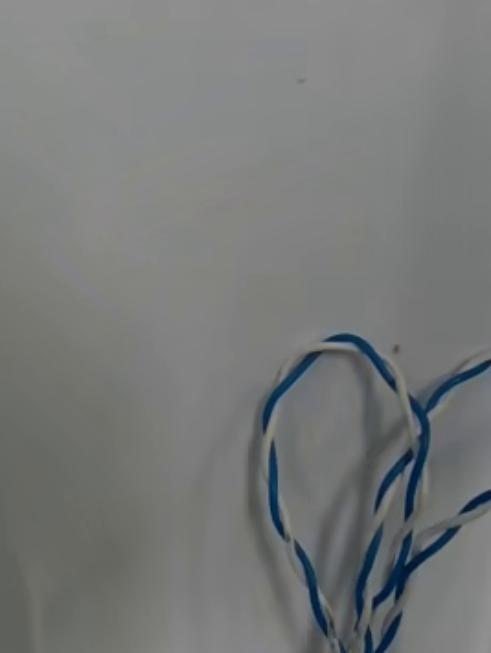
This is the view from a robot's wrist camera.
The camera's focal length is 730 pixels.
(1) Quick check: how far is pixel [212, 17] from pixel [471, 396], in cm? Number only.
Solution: 6.1
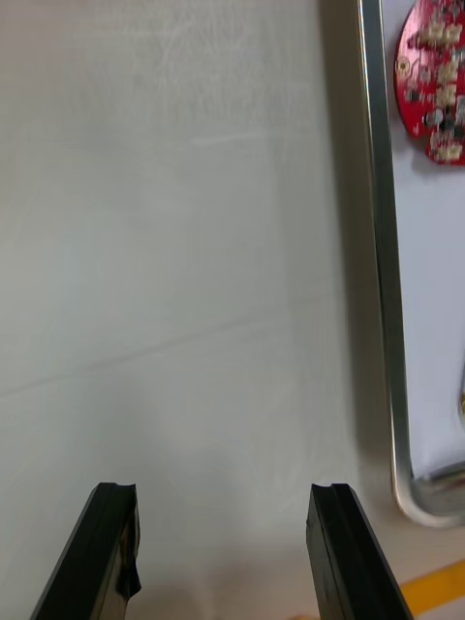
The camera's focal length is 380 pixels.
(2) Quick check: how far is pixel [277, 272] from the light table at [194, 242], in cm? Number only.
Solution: 4.9
